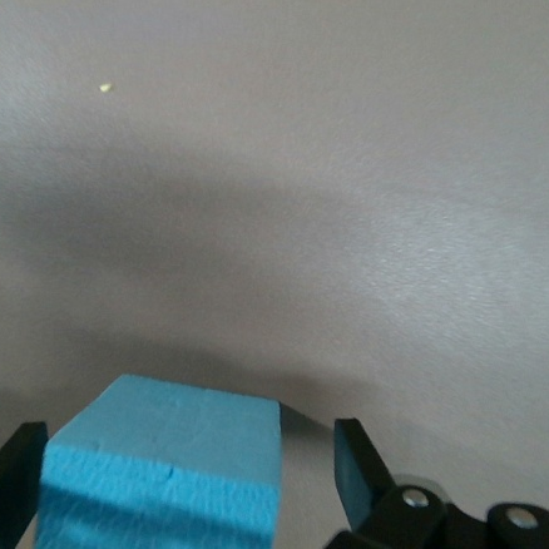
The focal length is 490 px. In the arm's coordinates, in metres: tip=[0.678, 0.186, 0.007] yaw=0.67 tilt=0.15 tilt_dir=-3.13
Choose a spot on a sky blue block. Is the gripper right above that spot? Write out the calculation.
Sky blue block: at (166, 456)
Going straight down, the gripper lands at: (192, 426)
Error right in the picture ≈ 0.001 m
Error up in the picture ≈ 0.009 m, ignoring height (the point only appears below the landing spot because of the viewpoint)
Picture right, in the arm's axes = (cos(yaw), sin(yaw)) = (cos(0.67), sin(0.67)) = (0.784, 0.621)
Picture up, in the arm's axes = (-sin(yaw), cos(yaw)) = (-0.621, 0.784)
Move = error right · picture right + error up · picture up = 0.001 · (0.784, 0.621) + 0.009 · (-0.621, 0.784) = (-0.005, 0.008) m
Target = tip + move = (0.678, 0.186) + (-0.005, 0.008) = (0.673, 0.194) m
Distance to move = √((-0.005)² + 0.008²) = 0.009 m
Lined up (within 0.02 m)? 0.009 < 0.02, so yes
